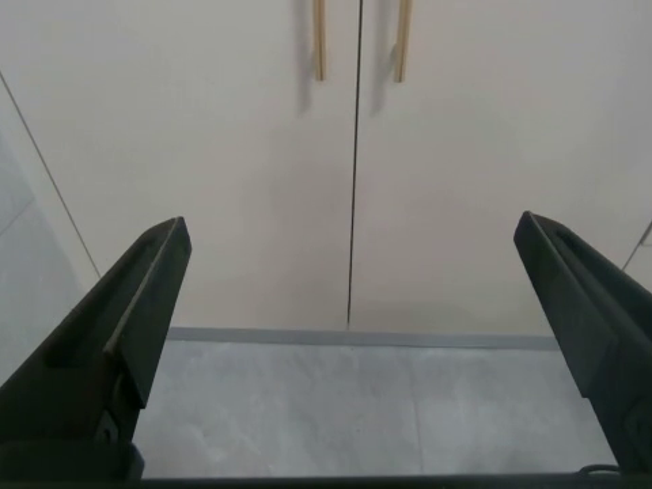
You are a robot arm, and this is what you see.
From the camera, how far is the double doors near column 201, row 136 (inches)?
about 21.0 inches
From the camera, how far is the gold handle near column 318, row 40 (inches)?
about 17.1 inches
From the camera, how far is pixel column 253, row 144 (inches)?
about 21.3 inches
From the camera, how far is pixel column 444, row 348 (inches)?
about 33.9 inches
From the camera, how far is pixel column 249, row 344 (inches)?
about 34.6 inches
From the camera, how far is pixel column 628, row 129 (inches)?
about 20.0 inches
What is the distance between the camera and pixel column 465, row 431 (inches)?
about 29.2 inches
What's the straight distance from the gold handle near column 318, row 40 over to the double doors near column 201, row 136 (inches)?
about 7.5 inches
